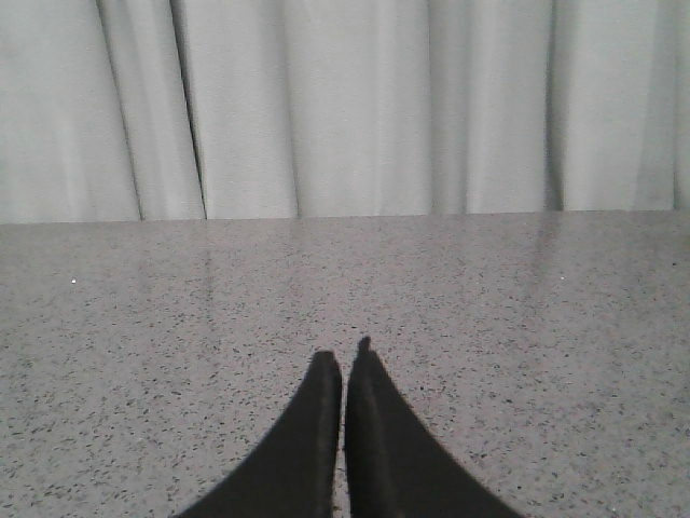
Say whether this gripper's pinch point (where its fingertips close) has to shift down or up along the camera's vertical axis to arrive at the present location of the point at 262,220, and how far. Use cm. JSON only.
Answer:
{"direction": "up", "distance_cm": 5.2}

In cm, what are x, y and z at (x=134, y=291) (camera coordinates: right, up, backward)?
(-17.0, -4.4, -43.0)

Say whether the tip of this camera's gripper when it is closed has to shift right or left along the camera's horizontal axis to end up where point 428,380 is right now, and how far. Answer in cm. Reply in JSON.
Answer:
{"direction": "right", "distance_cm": 4.8}

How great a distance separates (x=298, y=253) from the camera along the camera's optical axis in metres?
0.506

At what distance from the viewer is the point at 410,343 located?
34.2cm

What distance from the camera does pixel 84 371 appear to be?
0.321m

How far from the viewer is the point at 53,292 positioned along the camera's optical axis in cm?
43.3

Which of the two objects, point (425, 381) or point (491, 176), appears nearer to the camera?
point (425, 381)

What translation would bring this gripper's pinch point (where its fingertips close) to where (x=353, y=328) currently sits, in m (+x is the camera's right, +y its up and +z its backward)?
(0.006, -0.029, -0.247)

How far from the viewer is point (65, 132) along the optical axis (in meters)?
0.579

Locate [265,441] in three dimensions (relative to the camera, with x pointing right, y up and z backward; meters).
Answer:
(-0.012, -0.030, -0.077)

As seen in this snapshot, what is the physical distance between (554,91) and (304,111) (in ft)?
0.951

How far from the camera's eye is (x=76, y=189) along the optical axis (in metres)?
0.602

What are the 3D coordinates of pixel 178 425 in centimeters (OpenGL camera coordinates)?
(-8.4, -9.5, -27.0)

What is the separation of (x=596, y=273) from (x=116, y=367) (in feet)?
1.223

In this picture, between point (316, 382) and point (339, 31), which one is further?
point (339, 31)

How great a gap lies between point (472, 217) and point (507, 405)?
0.350 m

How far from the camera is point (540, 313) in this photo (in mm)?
380

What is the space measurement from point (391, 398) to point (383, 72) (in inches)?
20.04

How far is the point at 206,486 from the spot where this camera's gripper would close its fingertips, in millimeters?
150

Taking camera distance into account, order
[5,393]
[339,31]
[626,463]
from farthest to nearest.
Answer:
[339,31] → [5,393] → [626,463]

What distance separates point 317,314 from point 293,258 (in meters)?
0.117

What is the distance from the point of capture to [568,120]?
611 mm

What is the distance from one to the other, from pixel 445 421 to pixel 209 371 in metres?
0.140

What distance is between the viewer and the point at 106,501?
226mm

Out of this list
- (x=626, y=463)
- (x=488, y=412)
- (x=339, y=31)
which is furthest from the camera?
(x=339, y=31)

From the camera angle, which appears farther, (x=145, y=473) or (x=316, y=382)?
(x=145, y=473)
